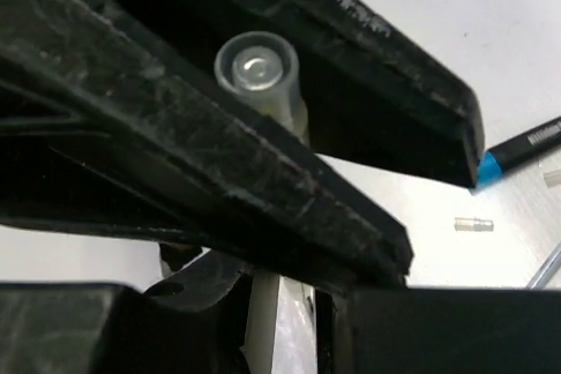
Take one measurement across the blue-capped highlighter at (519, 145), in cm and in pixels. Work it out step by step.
Actual span ≈ 2.5 cm
Edges: (515, 136), (528, 161)
Span in pixels = sqrt((528 - 515)^2 + (161 - 136)^2) = 28 px
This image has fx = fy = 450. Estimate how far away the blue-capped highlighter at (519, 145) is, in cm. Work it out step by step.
Distance from the camera = focal length * actual span / span in pixels = 450 * 2.5 / 28 = 40.2 cm
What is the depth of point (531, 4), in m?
0.48
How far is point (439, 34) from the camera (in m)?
0.51
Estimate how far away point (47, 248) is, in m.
0.59
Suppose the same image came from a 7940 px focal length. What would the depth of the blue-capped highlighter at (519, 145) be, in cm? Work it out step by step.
Distance from the camera = focal length * actual span / span in pixels = 7940 * 2.5 / 28 = 708.9 cm
